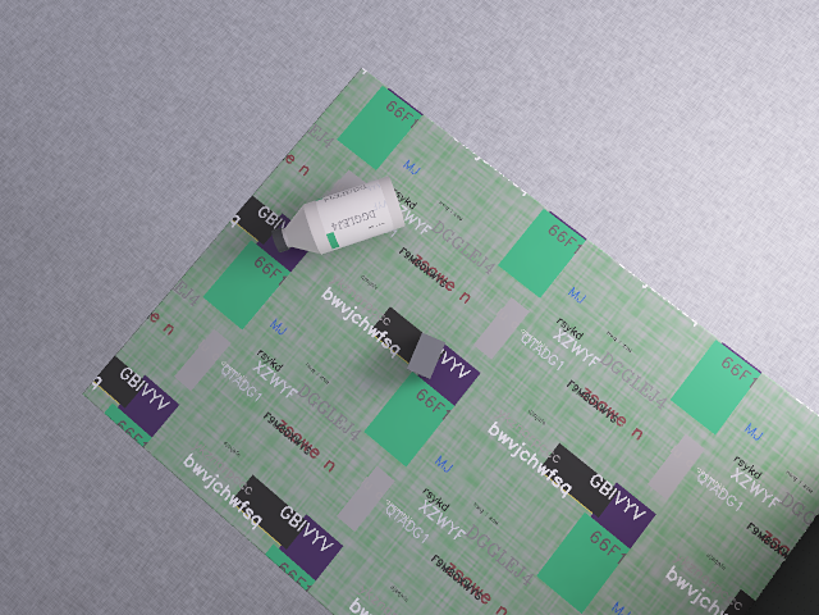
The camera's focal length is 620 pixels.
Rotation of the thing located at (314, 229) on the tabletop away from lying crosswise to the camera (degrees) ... 19
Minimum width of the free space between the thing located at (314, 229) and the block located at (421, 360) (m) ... 0.14
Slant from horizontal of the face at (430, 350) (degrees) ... 0
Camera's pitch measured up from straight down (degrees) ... 7
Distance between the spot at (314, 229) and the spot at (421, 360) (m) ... 0.21
